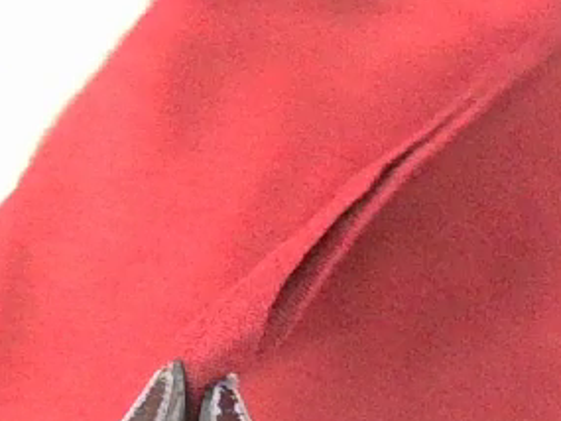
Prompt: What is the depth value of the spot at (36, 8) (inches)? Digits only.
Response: 8.8

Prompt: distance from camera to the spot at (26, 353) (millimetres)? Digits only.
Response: 213

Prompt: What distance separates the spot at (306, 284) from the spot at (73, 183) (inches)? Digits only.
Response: 2.8

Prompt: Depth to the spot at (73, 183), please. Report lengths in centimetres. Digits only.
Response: 21.6

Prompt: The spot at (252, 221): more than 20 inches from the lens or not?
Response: No.

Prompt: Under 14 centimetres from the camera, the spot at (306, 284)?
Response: No.

